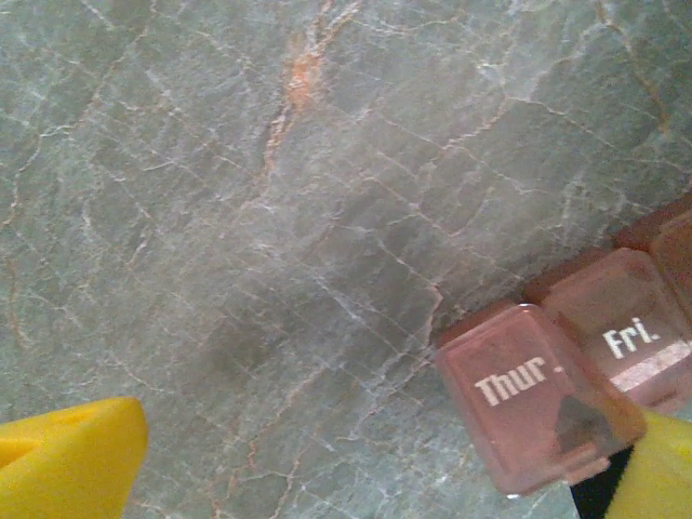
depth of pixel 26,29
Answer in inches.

roughly 5.1 in

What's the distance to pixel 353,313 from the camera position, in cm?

roughly 12.9 cm

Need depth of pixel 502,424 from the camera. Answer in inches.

roughly 4.0 in

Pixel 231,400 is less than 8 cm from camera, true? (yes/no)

no

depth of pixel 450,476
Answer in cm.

roughly 13.2 cm

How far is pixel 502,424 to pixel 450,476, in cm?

roughly 4.0 cm

